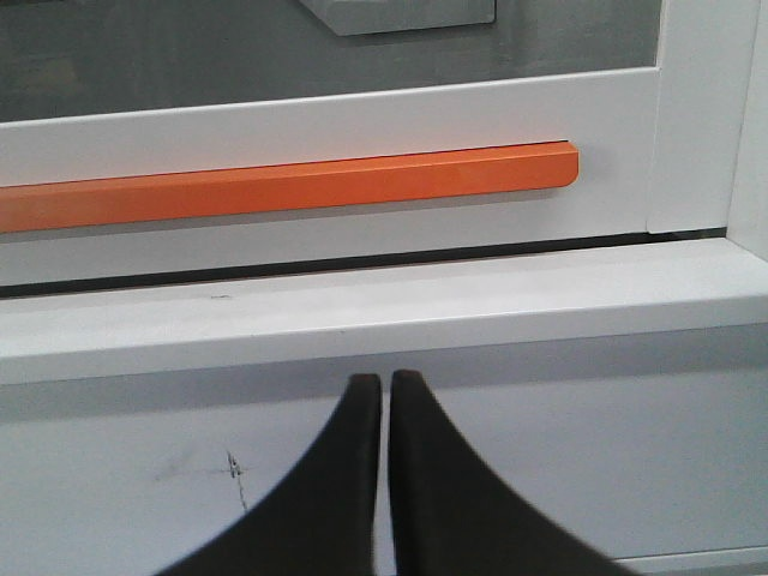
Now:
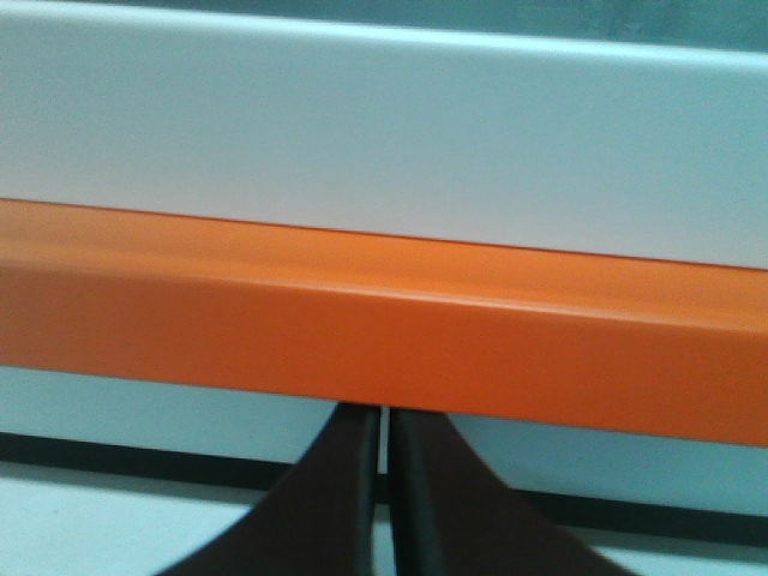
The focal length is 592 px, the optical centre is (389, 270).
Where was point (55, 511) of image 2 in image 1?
[206, 296]
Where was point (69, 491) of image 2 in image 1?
[209, 289]
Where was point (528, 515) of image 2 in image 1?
on the gripper
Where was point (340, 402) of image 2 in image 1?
on the gripper
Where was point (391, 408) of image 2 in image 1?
on the gripper
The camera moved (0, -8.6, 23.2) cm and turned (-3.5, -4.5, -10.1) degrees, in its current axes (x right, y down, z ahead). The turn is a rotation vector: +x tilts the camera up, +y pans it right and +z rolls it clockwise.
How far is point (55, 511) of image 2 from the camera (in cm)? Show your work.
Same point in image 1: (206, 296)
Lens distortion: small
Without the rotation = (206, 296) rotated by (3.5, 4.5, 10.1) degrees = (257, 232)
Shift in y = 232 - 511 = -279 px
Pixels from centre = 232 - 270 = -38 px
Depth = (focal length × move down - pixels from centre × move ahead) / shift = (592 × (-8.6) - (-38) × 23.2) / (-279) = (-5091.2 - (-881.6)) / (-279) = -4209.6 / (-279) = 15.1 cm
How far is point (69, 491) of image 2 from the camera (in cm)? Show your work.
Same point in image 1: (209, 289)
Lens distortion: small
Without the rotation = (209, 289) rotated by (3.5, 4.5, 10.1) degrees = (261, 226)
Shift in y = 226 - 491 = -265 px
Pixels from centre = 226 - 270 = -44 px
Depth = (focal length × move down - pixels from centre × move ahead) / shift = (592 × (-8.6) - (-44) × 23.2) / (-265) = (-5091.2 - (-1020.8)) / (-265) = -4070.4 / (-265) = 15.4 cm
